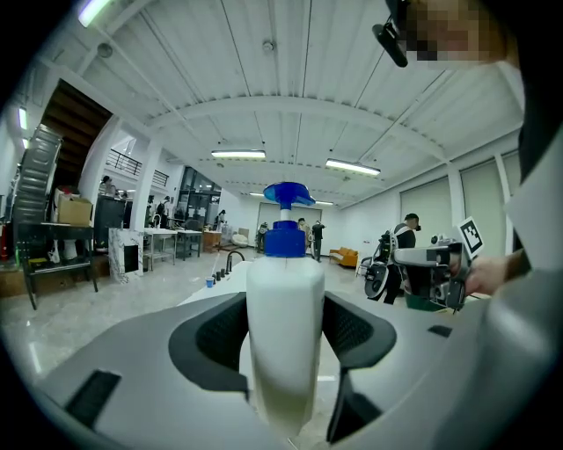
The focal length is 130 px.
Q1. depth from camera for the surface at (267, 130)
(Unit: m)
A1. Roughly 2.112 m.

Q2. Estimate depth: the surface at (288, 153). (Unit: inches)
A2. Depth: 110.7 in.

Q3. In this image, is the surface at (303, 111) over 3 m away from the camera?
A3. no

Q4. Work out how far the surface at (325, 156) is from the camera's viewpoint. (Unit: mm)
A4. Roughly 2738 mm from the viewpoint.

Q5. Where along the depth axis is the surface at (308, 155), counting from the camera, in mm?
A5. Somewhere near 2777 mm.

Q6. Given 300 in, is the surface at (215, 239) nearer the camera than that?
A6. yes

